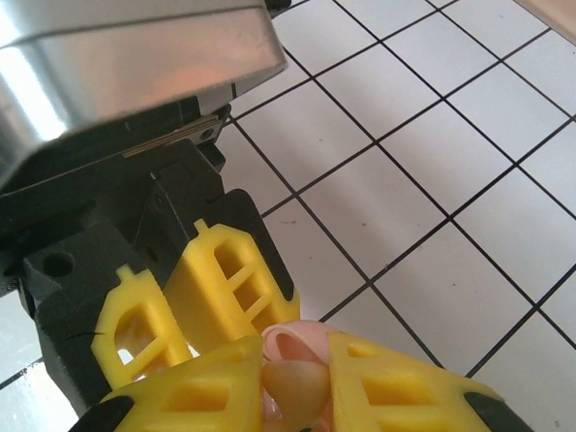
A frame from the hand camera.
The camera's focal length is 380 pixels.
Range to the case at [285, 342] (cm)?
about 10.4 centimeters
If I'm looking through this camera, how far away is the earbud at [294, 389] (cm)?
about 8.5 centimeters
How far into the scene is the surface at [42, 293], counting from the camera (cm)?
about 8.6 centimeters
Farther one, the surface at [545, 419] or the surface at [386, 397]?
the surface at [545, 419]
What distance is the surface at [395, 131] from the camera at (cm)?
about 38.2 centimeters
Depth reading at the surface at [310, 401] (cm)?
about 8.4 centimeters
Q: distance between the earbud at [294, 389] and the case at [285, 342] (cm)?
about 2.0 centimeters
